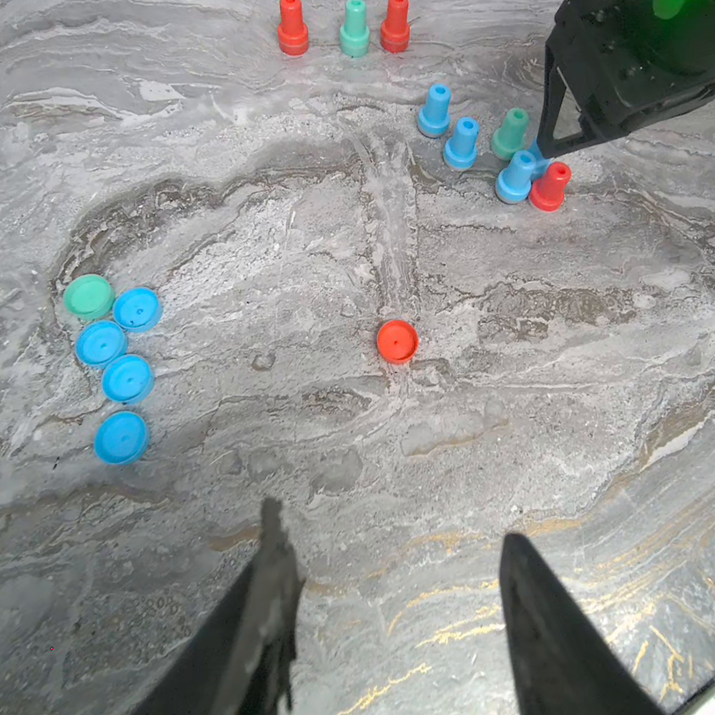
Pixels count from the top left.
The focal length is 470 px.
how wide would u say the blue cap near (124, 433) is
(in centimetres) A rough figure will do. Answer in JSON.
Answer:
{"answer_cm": 3}
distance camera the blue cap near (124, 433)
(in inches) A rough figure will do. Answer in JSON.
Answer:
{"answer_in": 10}
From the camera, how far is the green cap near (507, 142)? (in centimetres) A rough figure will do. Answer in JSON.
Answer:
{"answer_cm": 36}
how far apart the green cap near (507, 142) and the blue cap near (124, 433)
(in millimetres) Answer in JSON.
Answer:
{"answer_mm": 317}
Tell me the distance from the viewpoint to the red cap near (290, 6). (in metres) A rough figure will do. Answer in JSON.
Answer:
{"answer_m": 0.38}
